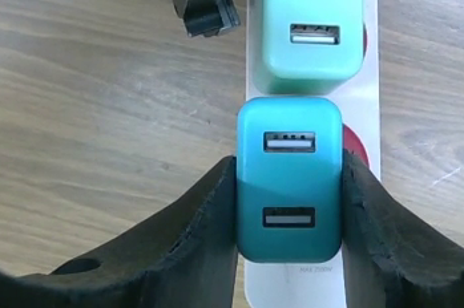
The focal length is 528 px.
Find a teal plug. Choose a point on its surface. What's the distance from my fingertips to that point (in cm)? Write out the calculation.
Where the fingertips would meet: pixel (291, 167), depth ≈ 14.9 cm
Teal plug: pixel (290, 199), depth ≈ 12.0 cm
Ahead = object depth - fingertip depth = 12.0 - 14.9 = -2.9 cm
Right of the fingertips ≈ 0.1 cm
Down from the fingertips ≈ 0.4 cm
Straight-line distance = √(ahead² + right² + down²) = √((-2.9)² + 0.1² + 0.4²) = 2.9 cm
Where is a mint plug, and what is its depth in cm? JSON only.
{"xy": [310, 23], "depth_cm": 11.5}
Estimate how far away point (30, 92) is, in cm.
26.6
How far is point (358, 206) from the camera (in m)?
0.103
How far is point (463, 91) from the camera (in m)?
0.265
